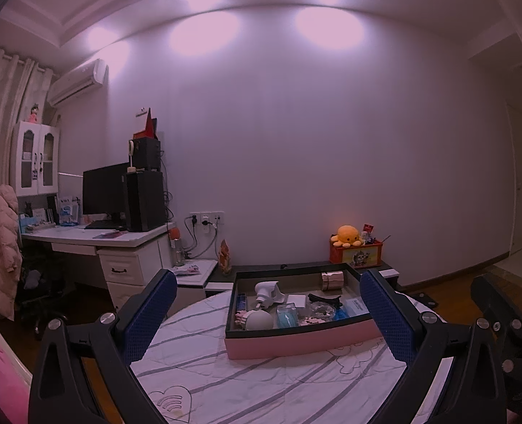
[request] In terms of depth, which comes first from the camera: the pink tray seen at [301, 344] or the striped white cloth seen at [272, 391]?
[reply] the striped white cloth
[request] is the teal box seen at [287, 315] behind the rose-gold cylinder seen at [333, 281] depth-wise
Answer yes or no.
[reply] no
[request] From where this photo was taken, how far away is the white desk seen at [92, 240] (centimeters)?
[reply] 99.9 cm
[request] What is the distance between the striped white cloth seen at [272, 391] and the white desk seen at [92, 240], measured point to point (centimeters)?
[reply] 126.0 cm
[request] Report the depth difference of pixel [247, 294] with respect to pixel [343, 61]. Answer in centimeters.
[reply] -83.9 cm
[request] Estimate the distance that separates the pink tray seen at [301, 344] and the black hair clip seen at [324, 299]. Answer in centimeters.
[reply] 13.9 cm
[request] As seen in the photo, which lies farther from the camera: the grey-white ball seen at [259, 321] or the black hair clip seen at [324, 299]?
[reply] the black hair clip
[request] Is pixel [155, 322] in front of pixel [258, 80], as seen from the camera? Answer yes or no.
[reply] yes
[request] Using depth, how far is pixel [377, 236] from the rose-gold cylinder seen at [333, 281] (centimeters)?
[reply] 123.1 cm
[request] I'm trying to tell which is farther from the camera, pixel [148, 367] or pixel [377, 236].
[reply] pixel [377, 236]
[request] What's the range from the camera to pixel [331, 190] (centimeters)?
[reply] 146.6 cm
